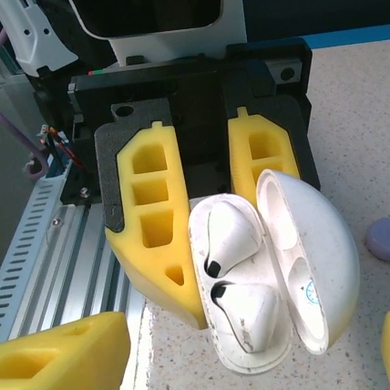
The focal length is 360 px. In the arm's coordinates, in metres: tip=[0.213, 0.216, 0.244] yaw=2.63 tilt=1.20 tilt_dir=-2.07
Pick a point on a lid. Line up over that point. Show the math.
Lid: pixel (321, 267)
Spot straight below the gripper: (254, 330)
Error right in the image ≈ 0.016 m
Error up in the image ≈ 0.004 m
Image right, in the arm's axes = (cos(yaw), sin(yaw)) = (cos(2.63), sin(2.63)) = (-0.872, 0.490)
Image up, in the arm's axes = (-sin(yaw), cos(yaw)) = (-0.490, -0.872)
Move = error right · image right + error up · image up = 0.016 · (-0.872, 0.490) + 0.004 · (-0.490, -0.872) = (-0.016, 0.004) m
New position = tip + move = (0.213, 0.216) + (-0.016, 0.004) = (0.197, 0.220) m
Distance to move = √((-0.016)² + 0.004²) = 0.016 m
Lined up to begin with (within 0.02 m)? 0.016 < 0.02, so yes
